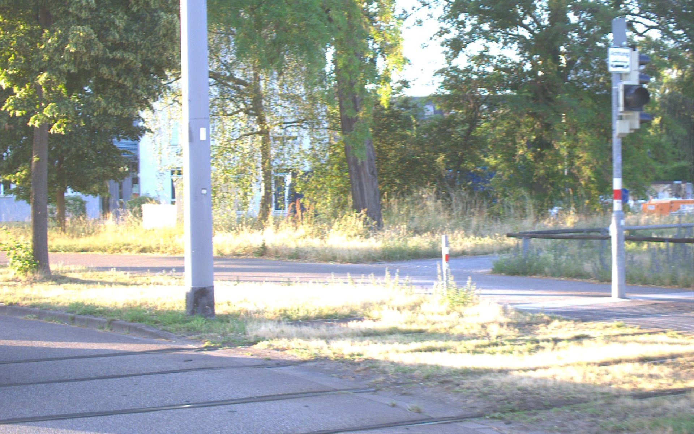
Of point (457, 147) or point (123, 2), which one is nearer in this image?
point (123, 2)

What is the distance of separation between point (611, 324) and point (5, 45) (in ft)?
33.9

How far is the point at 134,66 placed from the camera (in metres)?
19.4

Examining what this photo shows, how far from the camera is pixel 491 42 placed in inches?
1305

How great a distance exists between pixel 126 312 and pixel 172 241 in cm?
1447

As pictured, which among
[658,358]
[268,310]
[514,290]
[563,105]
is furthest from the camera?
[563,105]

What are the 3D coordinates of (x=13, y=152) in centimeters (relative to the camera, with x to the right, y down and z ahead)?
(-873, -158, 3267)

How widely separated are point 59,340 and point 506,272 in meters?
10.3

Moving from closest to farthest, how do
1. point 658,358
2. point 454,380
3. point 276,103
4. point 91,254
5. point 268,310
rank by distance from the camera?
point 454,380 < point 658,358 < point 268,310 < point 91,254 < point 276,103

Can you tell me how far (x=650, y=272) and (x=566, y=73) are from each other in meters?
14.1

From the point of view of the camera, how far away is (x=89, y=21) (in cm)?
1895

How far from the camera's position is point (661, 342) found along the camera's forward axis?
41.2ft

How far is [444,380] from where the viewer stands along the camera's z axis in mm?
10234

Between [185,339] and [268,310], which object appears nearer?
[185,339]

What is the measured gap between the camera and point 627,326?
13932 mm

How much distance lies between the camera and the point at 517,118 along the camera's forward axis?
35.1 m

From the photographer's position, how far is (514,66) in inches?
1333

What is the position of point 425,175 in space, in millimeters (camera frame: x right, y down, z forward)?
(2450, -1128, 37736)

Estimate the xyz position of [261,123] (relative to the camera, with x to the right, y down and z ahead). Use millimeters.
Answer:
(-2374, -2525, 35196)

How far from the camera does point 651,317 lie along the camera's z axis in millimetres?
15147

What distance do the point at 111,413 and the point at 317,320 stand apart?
20.8 ft

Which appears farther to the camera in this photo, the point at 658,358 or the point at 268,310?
the point at 268,310

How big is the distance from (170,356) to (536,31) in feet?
93.4
